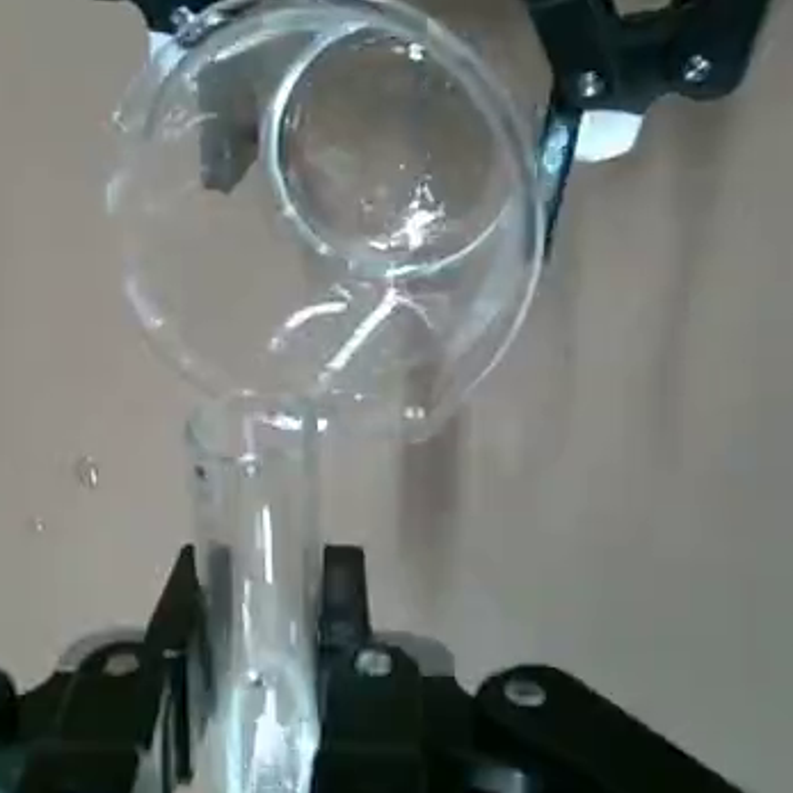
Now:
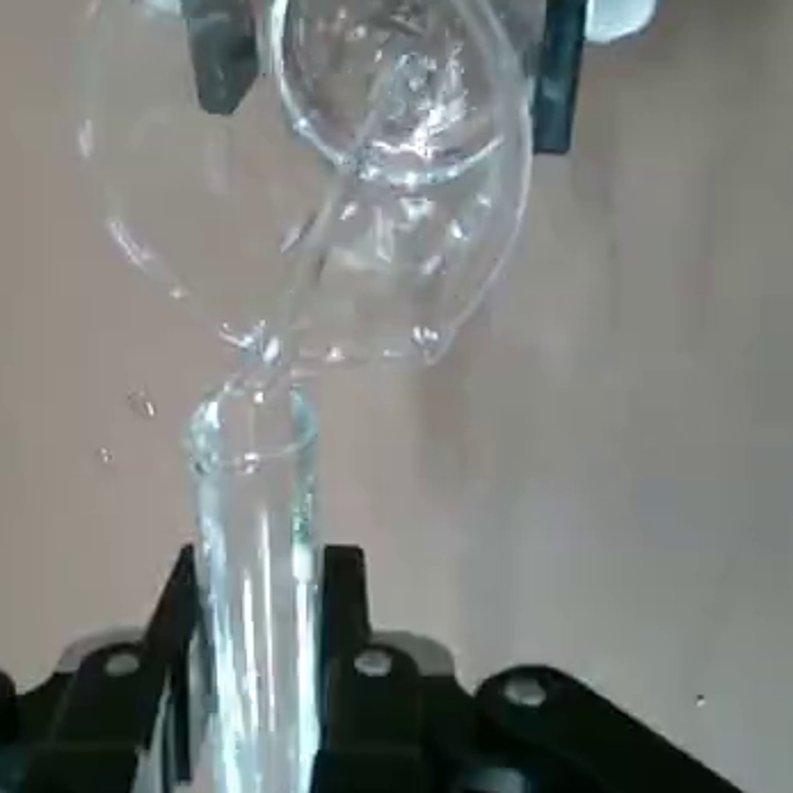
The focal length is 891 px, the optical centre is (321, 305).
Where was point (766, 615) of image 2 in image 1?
[687, 731]
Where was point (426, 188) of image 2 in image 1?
[409, 281]
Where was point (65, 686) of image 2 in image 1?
on the gripper
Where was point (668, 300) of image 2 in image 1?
[616, 413]
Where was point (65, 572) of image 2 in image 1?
out of view
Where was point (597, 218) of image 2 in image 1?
[557, 330]
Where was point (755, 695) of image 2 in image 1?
out of view
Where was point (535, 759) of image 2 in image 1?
on the gripper
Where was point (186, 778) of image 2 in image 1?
on the gripper
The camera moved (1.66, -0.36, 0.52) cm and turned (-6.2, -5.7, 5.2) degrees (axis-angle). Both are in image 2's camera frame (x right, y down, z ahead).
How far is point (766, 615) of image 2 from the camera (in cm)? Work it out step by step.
In image 1: (687, 731)
Lens distortion: small
Without the rotation = (687, 731) rotated by (6.2, 5.7, -5.2) degrees = (810, 597)
Shift in x = 810 - 766 = 44 px
Pixels from centre = 810 - 321 = 489 px
Depth = (focal length × move right - pixels from centre × move ahead) / shift = (891 × 1.66 - 489 × 0.52) / 44 = (1479.06 - 254.28) / 44 = 1224.78 / 44 = 27.8 cm
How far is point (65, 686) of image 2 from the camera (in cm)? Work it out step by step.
In image 1: it moves with the camera, so can't triangulate
Estimated depth ≈ 10.5 cm
